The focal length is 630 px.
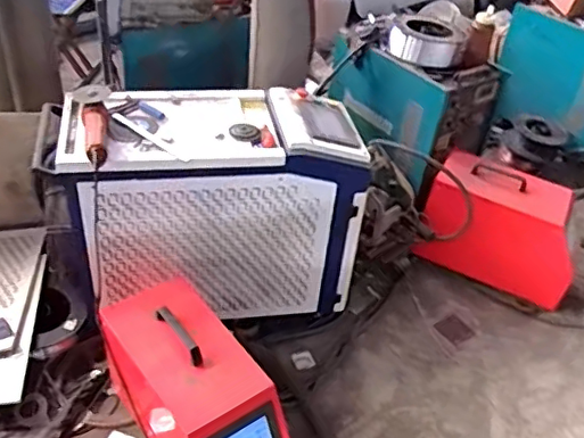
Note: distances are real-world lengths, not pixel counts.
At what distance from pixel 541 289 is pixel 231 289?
1.126m

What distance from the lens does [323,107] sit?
2006 mm

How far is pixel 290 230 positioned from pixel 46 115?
789mm

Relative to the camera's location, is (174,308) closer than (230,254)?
Yes

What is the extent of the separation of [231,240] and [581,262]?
60.10 inches

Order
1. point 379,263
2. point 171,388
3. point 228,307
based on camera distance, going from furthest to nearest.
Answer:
point 379,263 > point 228,307 > point 171,388

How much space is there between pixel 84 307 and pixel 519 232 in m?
1.456

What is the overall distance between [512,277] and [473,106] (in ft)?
2.144

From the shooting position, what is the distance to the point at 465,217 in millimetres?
2250

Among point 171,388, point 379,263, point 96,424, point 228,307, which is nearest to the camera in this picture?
point 171,388

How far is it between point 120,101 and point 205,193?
0.375m

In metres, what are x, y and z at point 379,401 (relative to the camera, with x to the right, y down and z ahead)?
(0.269, 0.558, 1.922)

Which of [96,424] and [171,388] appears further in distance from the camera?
[96,424]

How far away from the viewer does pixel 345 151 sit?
1.772m

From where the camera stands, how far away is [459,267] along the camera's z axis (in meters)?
2.357

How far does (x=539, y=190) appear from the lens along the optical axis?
7.600 ft

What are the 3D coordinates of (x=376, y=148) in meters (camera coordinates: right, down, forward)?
(0.307, -0.257, 2.348)

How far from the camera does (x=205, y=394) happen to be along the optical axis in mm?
1521

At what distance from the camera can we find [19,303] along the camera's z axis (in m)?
1.890

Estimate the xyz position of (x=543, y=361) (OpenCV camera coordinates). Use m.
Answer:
(0.833, 0.472, 2.102)

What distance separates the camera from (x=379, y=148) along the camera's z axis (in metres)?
2.358

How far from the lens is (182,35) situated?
259.3cm

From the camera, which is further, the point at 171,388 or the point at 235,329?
the point at 235,329
